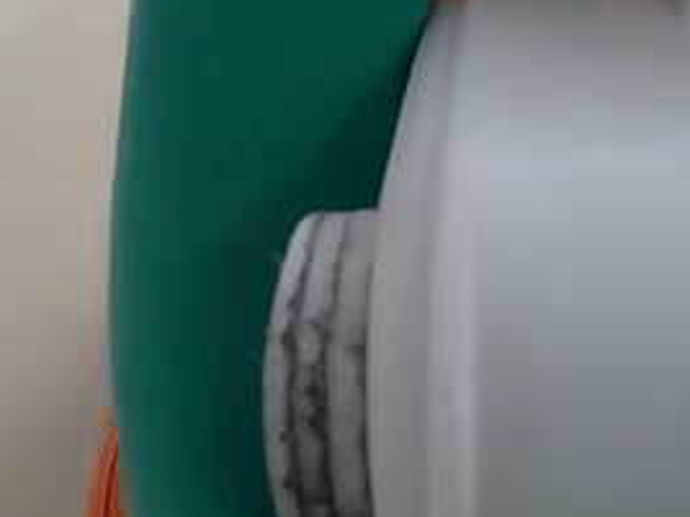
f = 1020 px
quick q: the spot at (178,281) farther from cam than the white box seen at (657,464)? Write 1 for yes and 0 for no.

1

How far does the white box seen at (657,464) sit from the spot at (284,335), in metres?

0.026 metres

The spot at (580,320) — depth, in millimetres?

54 millimetres

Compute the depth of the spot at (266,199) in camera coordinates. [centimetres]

7.9 centimetres

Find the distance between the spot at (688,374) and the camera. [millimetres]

53 millimetres

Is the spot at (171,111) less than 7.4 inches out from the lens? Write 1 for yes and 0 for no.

1

